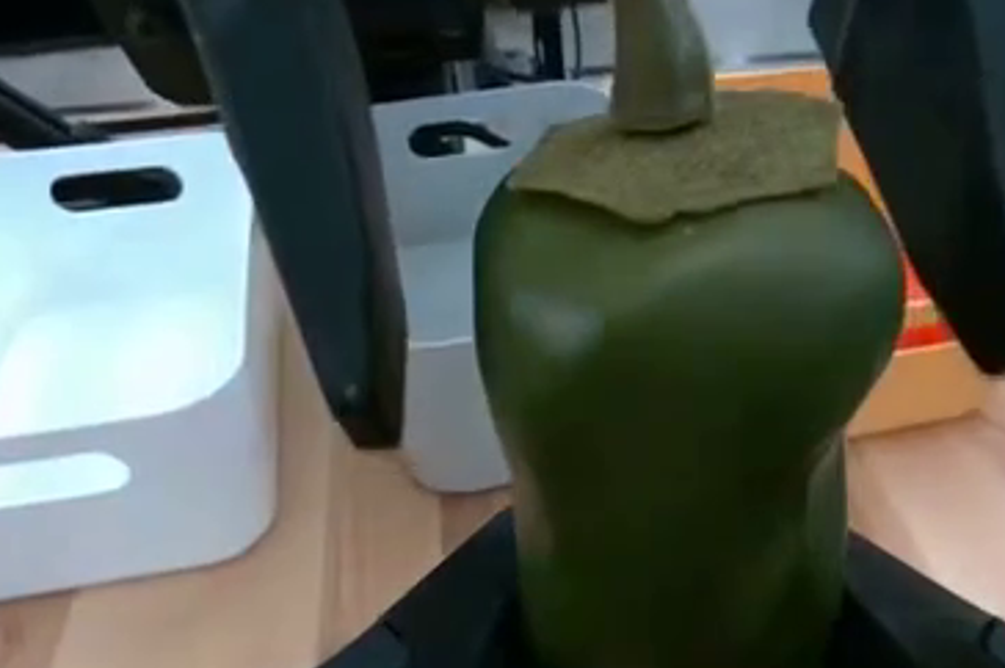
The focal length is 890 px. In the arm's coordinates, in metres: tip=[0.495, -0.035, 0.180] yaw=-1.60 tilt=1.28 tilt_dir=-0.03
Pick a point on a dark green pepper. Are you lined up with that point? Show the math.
Dark green pepper: at (686, 329)
Going straight down, the gripper lands at: (659, 546)
Offset right in the image ≈ -0.002 m
Offset up in the image ≈ -0.023 m (measured parallel to the ground, though from here the point appears above the landing spot)
Image right, in the arm's axes = (cos(yaw), sin(yaw)) = (cos(-1.60), sin(-1.60)) = (-0.029, -1.000)
Image up, in the arm's axes = (-sin(yaw), cos(yaw)) = (1.000, -0.029)
Move = offset right * image right + offset up * image up = -0.002 * (-0.029, -1.000) + (-0.023) * (1.000, -0.029) = (-0.023, 0.003) m
New position = tip + move = (0.495, -0.035) + (-0.023, 0.003) = (0.472, -0.032) m
Distance to move = sqrt((-0.023)^2 + 0.003^2) = 0.023 m
Lined up (within 0.02 m)? 0.023 >= 0.02, so no
